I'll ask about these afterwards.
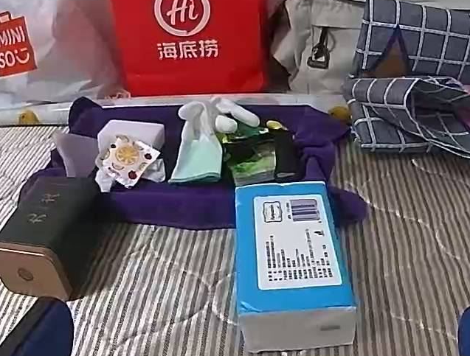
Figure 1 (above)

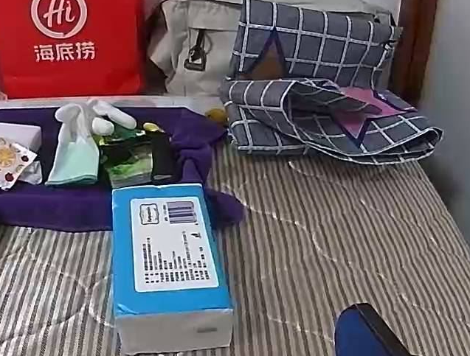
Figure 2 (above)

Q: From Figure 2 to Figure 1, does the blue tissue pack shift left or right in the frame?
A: right
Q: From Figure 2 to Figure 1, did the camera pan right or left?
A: left
